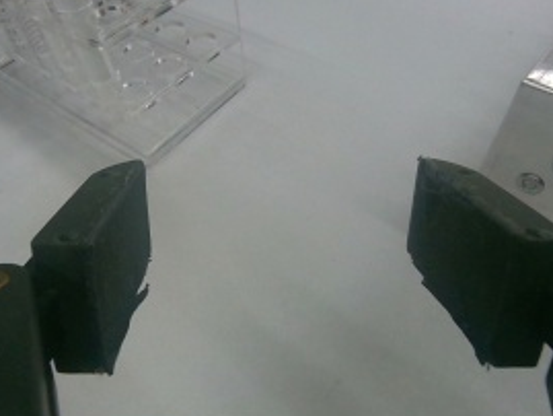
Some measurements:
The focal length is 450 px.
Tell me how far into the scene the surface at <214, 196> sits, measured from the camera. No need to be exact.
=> around 21 cm
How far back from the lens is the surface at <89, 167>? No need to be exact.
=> around 23 cm
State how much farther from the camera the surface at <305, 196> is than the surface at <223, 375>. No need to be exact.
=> around 5 cm
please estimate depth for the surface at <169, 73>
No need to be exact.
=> around 22 cm
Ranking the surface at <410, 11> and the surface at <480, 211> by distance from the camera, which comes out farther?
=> the surface at <410, 11>
